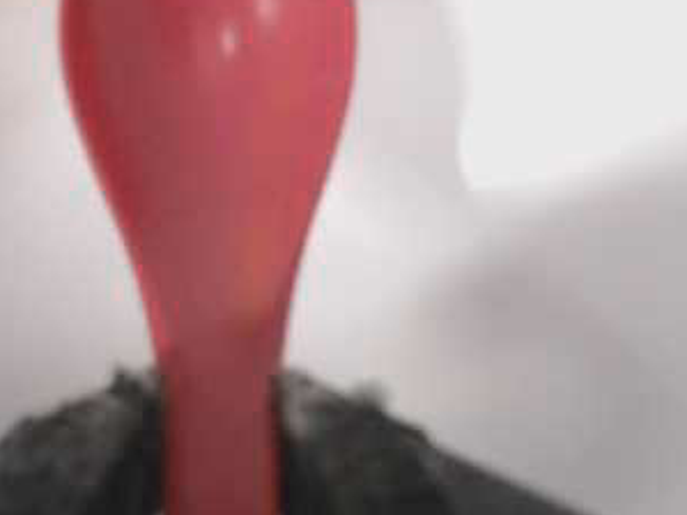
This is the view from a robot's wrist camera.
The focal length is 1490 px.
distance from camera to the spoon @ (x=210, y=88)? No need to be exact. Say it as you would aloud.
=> Eighteen centimetres
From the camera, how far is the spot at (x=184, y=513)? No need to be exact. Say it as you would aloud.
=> Sixteen centimetres
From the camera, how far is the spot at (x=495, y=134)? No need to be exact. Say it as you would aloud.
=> Twenty-three centimetres
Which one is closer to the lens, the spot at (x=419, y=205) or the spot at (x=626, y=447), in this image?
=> The spot at (x=626, y=447)
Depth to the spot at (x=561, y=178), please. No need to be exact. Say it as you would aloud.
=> Twenty-two centimetres
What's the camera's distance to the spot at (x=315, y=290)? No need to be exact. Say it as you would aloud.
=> Twenty-four centimetres
